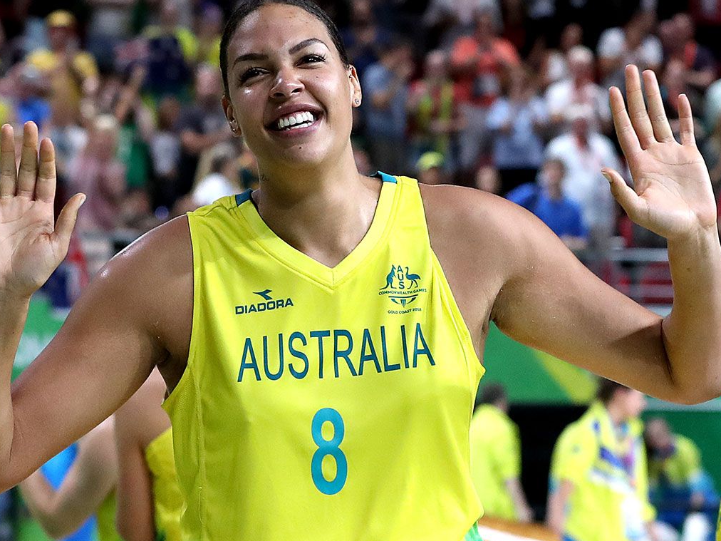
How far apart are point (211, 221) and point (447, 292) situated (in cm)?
53

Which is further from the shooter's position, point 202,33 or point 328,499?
point 202,33

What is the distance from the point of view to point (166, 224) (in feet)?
8.86

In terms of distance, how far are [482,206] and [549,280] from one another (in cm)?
21

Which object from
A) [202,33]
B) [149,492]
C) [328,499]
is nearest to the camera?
[328,499]

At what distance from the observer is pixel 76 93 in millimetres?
11276

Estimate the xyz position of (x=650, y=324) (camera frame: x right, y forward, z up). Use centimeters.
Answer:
(60, 269, -11)

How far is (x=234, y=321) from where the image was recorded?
8.42 feet

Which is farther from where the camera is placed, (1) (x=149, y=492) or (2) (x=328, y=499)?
(1) (x=149, y=492)

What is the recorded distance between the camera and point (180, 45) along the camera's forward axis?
466 inches

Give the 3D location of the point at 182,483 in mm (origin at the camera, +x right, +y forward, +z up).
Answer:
(-361, 2607, -433)

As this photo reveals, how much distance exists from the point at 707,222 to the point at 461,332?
1.75 feet

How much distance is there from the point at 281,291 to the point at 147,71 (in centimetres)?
942

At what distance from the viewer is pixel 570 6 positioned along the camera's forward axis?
14063 mm

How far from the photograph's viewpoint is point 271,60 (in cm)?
261

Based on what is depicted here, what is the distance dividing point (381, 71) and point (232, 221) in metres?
9.61

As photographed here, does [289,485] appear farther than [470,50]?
No

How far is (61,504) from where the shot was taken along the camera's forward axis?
435cm

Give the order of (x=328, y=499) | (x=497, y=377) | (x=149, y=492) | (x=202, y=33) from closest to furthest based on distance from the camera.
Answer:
(x=328, y=499)
(x=149, y=492)
(x=497, y=377)
(x=202, y=33)

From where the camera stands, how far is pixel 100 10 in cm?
1244

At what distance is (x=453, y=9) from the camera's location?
13.3m

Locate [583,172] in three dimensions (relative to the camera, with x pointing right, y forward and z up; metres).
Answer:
(1.88, 10.83, 0.82)

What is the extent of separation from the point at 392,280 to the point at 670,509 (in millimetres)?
7489
